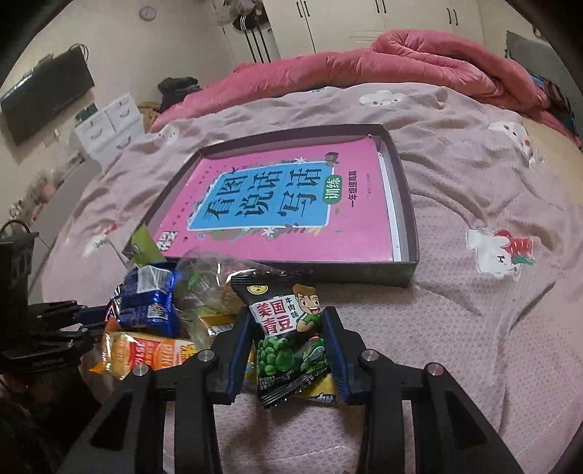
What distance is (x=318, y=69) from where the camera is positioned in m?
0.515

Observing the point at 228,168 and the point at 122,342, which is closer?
the point at 122,342

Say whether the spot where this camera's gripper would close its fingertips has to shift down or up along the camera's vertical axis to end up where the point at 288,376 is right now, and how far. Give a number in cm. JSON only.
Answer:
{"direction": "down", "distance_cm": 2.4}

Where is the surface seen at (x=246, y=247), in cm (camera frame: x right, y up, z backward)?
(-4.0, 0.8, -21.2)

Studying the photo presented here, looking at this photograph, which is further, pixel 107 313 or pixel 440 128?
pixel 440 128

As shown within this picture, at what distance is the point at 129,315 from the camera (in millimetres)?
141

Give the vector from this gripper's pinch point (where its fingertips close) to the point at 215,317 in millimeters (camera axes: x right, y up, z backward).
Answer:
(-50, -5, -10)

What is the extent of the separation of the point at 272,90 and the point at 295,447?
0.785 meters

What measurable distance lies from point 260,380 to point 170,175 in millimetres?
374

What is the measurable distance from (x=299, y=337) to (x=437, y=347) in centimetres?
9.4

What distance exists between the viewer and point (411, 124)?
26.3cm

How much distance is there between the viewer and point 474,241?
15.5cm

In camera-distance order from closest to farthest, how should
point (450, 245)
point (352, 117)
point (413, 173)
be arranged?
point (450, 245) < point (413, 173) < point (352, 117)

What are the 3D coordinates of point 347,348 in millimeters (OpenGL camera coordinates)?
(24, -38, -84)

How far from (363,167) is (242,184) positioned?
156 millimetres

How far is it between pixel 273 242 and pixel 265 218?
0.035 metres

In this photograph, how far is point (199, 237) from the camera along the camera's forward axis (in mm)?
239

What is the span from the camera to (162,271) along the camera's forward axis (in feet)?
0.514

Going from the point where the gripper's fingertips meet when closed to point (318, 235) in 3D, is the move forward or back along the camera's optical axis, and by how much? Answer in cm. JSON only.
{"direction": "forward", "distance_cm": 7.0}

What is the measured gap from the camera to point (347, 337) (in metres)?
0.091

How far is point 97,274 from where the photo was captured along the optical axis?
25.1 cm

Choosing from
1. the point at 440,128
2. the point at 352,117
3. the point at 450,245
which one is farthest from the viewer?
the point at 352,117

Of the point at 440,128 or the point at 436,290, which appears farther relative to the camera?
the point at 440,128

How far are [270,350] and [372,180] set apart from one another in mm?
204

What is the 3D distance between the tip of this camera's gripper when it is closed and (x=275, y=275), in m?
0.026

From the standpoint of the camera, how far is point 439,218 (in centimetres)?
17.9

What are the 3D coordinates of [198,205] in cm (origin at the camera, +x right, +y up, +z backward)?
(-12.3, 6.7, -28.2)
